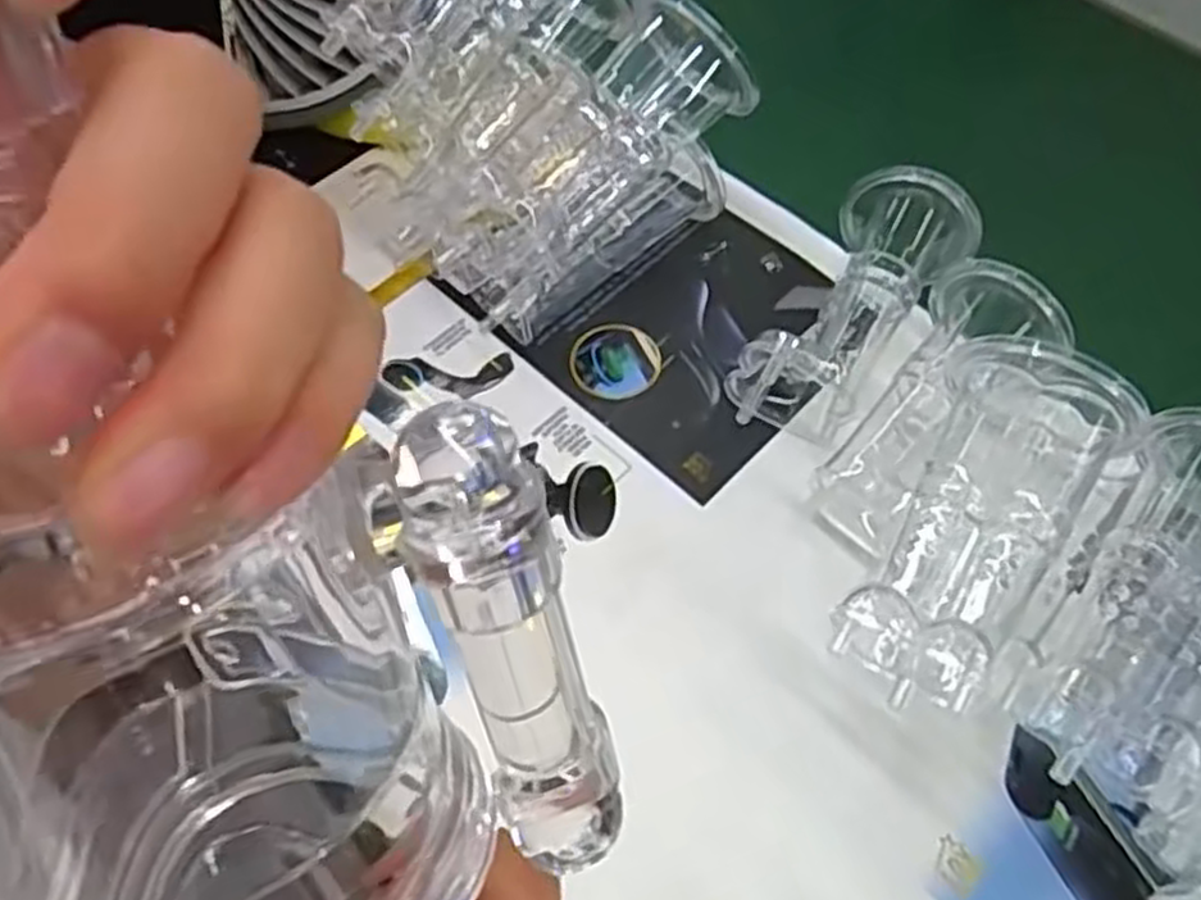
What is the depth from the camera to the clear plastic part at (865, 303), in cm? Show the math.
Edge pixels: (945, 178), (764, 424)
Physical size across the line of sight ≈ 14.2 cm
Size in pixels = sqrt((945 - 764)^2 + (424 - 178)^2) = 305 px
Focal length ≈ 950 px
Depth = focal length * physical size / size in pixels = 950 * 14.2 / 305 = 44.2 cm
